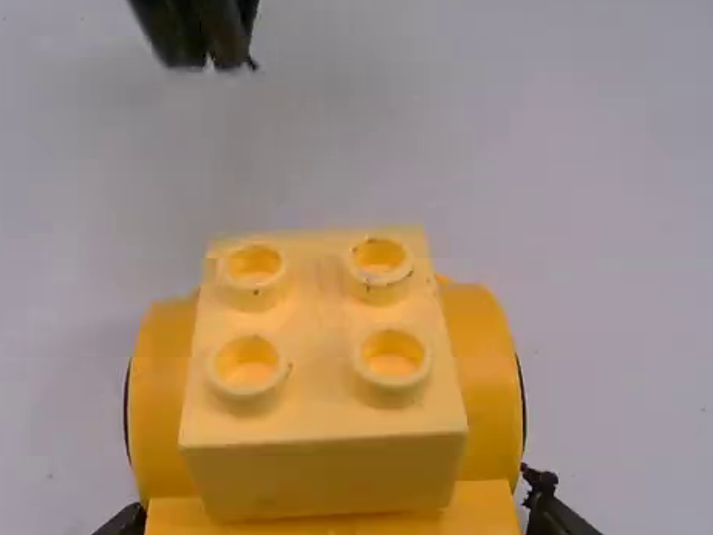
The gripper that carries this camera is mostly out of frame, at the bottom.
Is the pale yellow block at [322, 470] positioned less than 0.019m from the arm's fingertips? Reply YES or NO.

NO

